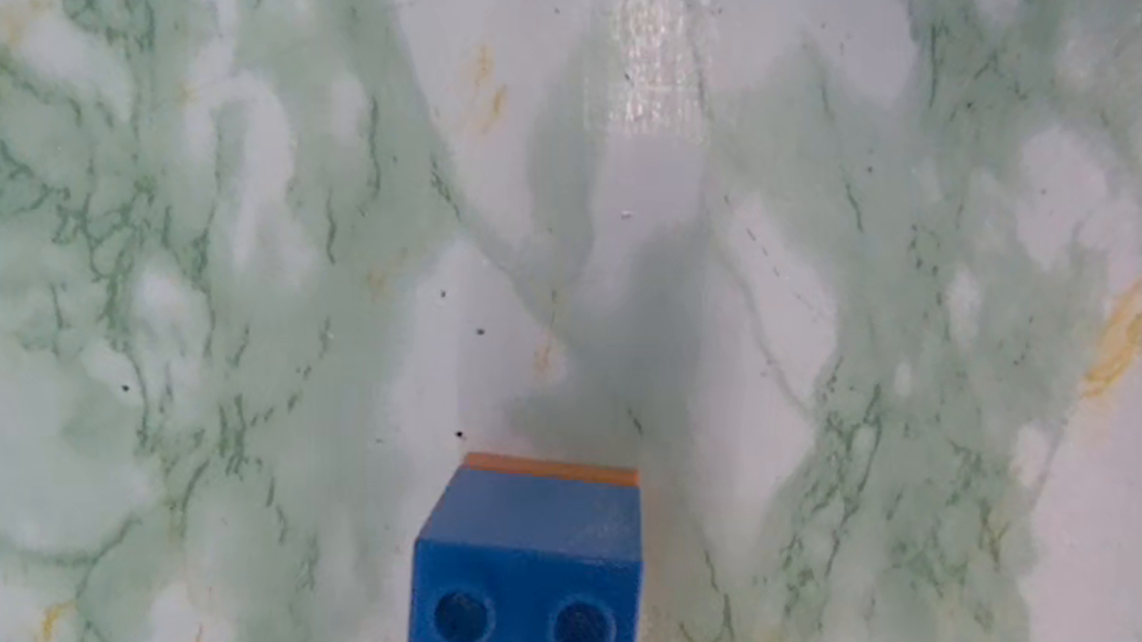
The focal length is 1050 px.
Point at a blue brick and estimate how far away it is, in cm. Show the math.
Location: (532, 542)
Edges: (415, 556), (640, 581)
Apparent span = √((640 − 415)² + (581 − 556)²) = 226 px
Actual span ≈ 3.1 cm
Depth = focal length × actual span / apparent span = 1050 × 3.1 / 226 = 14.4 cm
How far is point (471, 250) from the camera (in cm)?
18.2
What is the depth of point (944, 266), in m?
0.183
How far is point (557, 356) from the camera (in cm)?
18.5
